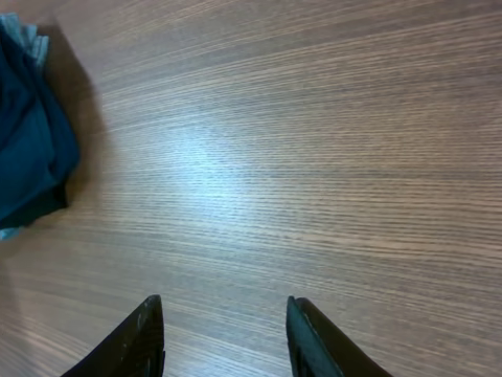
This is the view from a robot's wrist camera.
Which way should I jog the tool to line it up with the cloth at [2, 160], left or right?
left
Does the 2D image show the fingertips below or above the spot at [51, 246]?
below
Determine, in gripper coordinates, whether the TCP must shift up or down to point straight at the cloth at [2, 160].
down
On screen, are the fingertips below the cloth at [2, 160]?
yes
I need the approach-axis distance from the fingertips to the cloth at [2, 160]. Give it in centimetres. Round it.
27
